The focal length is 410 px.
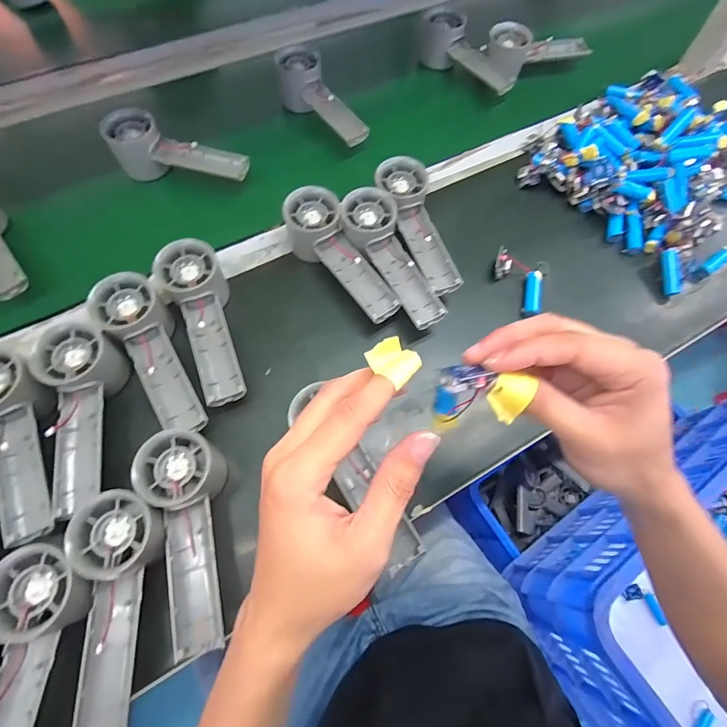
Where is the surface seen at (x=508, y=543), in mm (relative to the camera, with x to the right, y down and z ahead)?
(255, 318, 716)

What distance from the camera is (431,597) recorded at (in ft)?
1.638

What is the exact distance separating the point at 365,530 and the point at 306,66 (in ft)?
1.868

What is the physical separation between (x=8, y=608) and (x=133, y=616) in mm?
77

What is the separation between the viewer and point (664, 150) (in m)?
0.467

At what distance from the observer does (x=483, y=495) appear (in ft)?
3.138

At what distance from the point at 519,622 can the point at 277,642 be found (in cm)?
41.7

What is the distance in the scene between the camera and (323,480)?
0.186 meters

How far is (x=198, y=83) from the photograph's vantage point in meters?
1.062

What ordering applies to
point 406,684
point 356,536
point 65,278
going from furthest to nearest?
point 65,278
point 406,684
point 356,536

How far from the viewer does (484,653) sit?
16.27 inches

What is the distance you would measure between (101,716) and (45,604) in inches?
3.32

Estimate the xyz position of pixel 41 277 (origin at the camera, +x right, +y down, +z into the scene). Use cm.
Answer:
(-37.9, -10.1, 47.7)

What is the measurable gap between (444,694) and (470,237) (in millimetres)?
483

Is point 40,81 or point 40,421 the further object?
point 40,81

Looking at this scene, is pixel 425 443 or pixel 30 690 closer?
pixel 425 443

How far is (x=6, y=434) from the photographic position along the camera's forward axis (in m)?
0.330

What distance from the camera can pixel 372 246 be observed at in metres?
0.422

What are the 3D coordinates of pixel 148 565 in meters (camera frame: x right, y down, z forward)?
(-0.161, 0.151, 0.304)

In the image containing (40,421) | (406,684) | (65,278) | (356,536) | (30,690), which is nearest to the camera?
(356,536)

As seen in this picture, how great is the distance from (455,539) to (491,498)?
0.424 metres

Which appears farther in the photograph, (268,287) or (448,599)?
(448,599)

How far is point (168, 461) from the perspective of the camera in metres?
0.321
